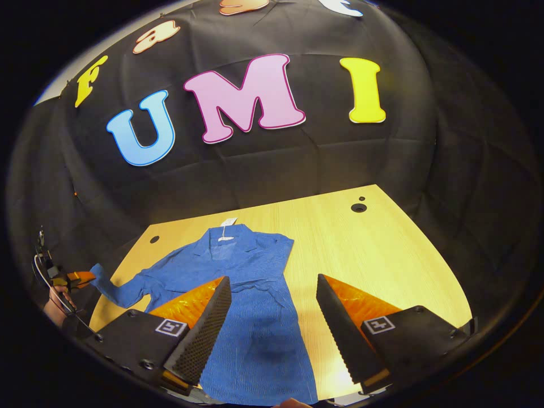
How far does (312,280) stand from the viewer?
1.220ft

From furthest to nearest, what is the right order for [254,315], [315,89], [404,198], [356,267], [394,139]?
[404,198], [394,139], [315,89], [356,267], [254,315]

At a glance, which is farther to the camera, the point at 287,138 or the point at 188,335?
the point at 287,138

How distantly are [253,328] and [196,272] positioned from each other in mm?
263

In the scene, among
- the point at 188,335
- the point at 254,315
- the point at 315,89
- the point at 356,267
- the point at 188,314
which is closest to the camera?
the point at 188,335

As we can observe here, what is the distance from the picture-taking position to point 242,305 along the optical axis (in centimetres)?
33.5

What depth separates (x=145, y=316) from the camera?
6.0cm

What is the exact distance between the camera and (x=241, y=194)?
0.720 metres

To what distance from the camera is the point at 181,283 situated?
42.5cm

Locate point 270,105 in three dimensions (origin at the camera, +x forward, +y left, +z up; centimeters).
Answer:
(49.2, 0.5, 35.0)

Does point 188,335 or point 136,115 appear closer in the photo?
point 188,335

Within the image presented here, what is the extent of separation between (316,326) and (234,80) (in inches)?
29.45

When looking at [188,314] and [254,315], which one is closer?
[188,314]

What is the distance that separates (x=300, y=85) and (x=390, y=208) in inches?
21.37

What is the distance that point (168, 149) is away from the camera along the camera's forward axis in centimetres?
57.5

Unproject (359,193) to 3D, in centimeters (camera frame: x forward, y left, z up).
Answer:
(65.4, -34.5, 4.9)

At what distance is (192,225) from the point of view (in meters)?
0.728

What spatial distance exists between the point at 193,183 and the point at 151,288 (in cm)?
47.8

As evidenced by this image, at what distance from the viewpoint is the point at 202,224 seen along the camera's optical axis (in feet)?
2.376

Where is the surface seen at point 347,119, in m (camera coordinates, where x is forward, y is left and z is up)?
(0.512, -0.253, 0.322)

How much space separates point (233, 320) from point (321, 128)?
657 mm

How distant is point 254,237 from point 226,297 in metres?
0.426

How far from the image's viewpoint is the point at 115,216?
730 millimetres
